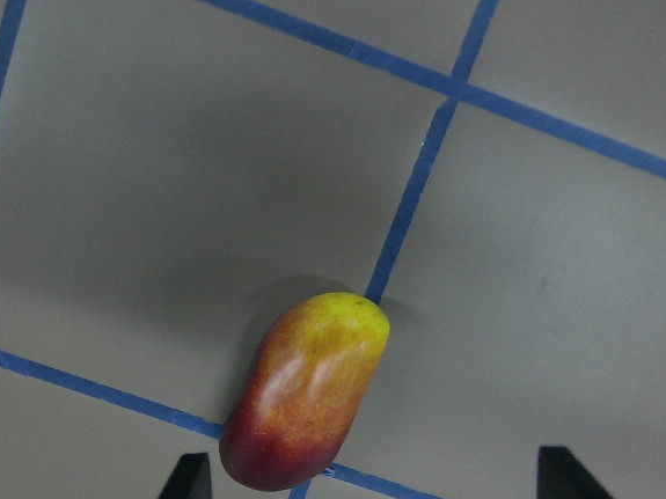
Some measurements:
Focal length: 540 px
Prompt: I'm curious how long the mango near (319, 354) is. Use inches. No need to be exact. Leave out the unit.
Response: 4

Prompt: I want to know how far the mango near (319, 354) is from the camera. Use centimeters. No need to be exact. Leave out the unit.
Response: 27

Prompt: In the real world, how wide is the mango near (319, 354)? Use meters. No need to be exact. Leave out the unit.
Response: 0.06

